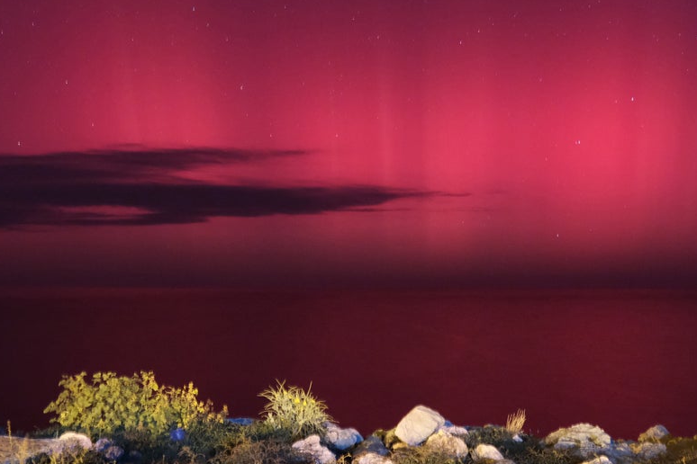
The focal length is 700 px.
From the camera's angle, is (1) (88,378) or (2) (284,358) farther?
(2) (284,358)

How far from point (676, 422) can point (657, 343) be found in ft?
70.4

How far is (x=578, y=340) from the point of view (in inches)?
1967

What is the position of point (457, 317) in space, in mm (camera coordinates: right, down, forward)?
(9984, 7963, 66343)

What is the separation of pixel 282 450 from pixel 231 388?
966 inches

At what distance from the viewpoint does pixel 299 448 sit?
7.77 metres

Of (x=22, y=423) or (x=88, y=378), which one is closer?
(x=22, y=423)

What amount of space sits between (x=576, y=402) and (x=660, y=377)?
828 centimetres

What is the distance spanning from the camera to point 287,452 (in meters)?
7.49

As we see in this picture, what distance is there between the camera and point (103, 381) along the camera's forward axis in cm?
960

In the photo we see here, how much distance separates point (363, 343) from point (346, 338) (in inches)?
115

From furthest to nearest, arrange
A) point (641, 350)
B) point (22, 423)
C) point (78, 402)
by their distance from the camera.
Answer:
point (641, 350)
point (22, 423)
point (78, 402)

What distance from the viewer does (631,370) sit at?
3870 centimetres

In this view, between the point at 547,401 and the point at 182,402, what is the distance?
957 inches

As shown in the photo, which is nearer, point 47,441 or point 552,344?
point 47,441

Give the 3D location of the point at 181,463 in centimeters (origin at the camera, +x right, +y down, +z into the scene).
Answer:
(-168, 232, 701)

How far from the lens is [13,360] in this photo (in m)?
37.2

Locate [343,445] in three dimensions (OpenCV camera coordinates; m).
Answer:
(-0.08, 2.58, 8.61)

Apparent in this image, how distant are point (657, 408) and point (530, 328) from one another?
2597 cm

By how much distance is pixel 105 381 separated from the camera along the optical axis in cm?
948

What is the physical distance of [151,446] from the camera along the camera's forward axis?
7.79 m

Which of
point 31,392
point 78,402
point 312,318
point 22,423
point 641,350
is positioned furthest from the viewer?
point 312,318

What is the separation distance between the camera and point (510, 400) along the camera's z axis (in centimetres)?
3071
